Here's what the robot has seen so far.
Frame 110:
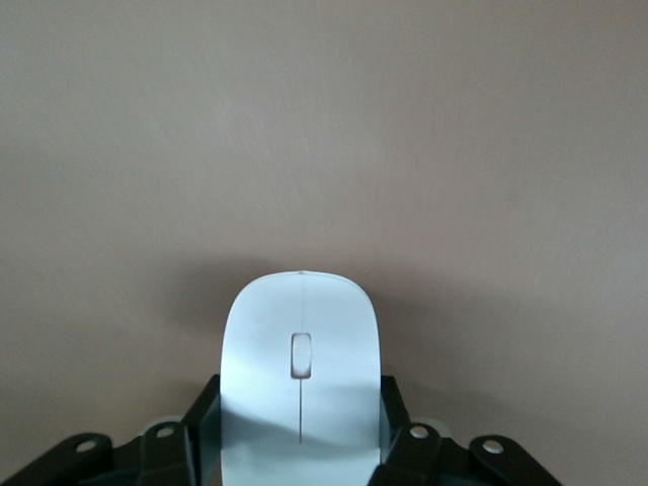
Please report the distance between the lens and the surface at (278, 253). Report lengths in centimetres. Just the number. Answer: 17.5
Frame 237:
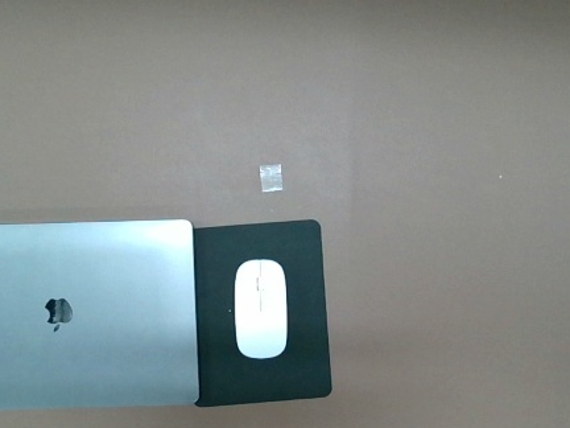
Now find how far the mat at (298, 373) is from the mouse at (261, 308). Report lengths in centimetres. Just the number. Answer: 8.7
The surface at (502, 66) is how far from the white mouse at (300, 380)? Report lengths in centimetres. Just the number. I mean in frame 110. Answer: 15.8
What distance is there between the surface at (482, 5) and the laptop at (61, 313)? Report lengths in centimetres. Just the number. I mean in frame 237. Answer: 59.0
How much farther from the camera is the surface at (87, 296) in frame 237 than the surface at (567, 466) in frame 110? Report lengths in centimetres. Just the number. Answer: 36.7
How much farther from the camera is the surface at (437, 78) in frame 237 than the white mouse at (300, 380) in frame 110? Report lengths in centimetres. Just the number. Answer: 46.4
